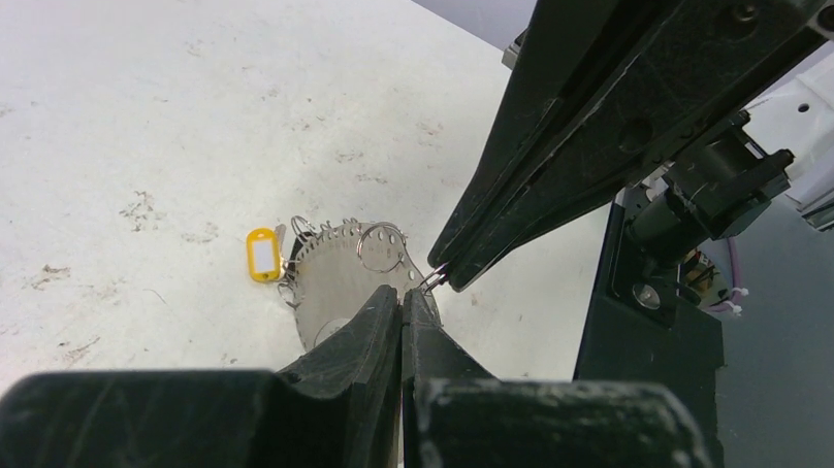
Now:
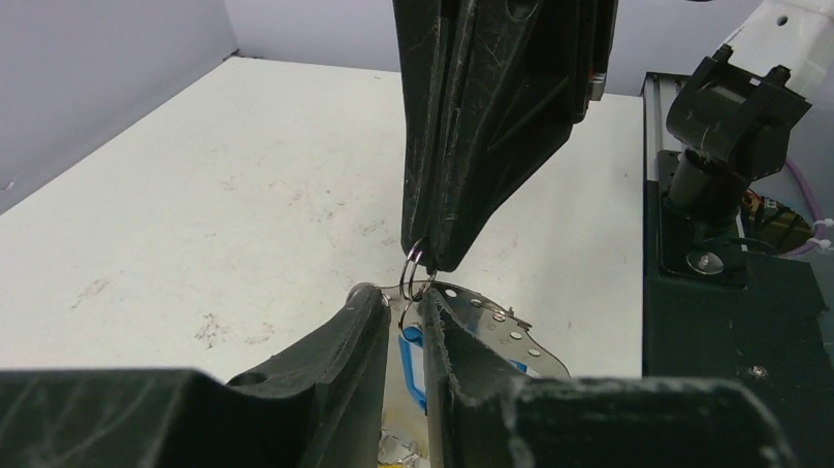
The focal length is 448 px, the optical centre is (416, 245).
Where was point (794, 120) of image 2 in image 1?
[771, 198]
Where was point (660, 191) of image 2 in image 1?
[625, 217]
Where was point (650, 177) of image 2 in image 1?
[619, 202]
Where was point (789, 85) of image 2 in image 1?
[787, 169]
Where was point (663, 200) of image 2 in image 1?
[626, 227]
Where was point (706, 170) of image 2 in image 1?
[679, 215]
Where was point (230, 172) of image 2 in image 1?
[199, 35]
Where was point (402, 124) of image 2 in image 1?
[402, 57]
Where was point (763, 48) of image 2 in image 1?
[778, 128]
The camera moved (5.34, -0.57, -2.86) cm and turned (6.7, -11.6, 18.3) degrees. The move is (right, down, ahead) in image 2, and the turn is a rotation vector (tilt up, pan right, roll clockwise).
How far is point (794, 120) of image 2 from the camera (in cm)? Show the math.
Match in image 1: (771, 198)
Lens distortion: small
Corrected for the turn = (771, 198) rotated by (-6.7, 11.6, -18.3) degrees = (903, 101)
Parallax in x = 903 − 794 = 109 px
Pixels from centre = 903 − 416 = 487 px
Depth = (focal length × move right − pixels from centre × move ahead) / parallax = (448 × 5.34 − 487 × (-2.86)) / 109 = (2392.32 − (-1392.82)) / 109 = 3785.14 / 109 = 34.7 cm
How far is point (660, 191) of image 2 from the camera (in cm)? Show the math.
Match in image 1: (625, 217)
Lens distortion: small
Corrected for the turn = (625, 217) rotated by (-6.7, 11.6, -18.3) degrees = (730, 181)
Parallax in x = 730 − 660 = 70 px
Pixels from centre = 730 − 416 = 314 px
Depth = (focal length × move right − pixels from centre × move ahead) / parallax = (448 × 5.34 − 314 × (-2.86)) / 70 = (2392.32 − (-898.04)) / 70 = 3290.36 / 70 = 47.0 cm
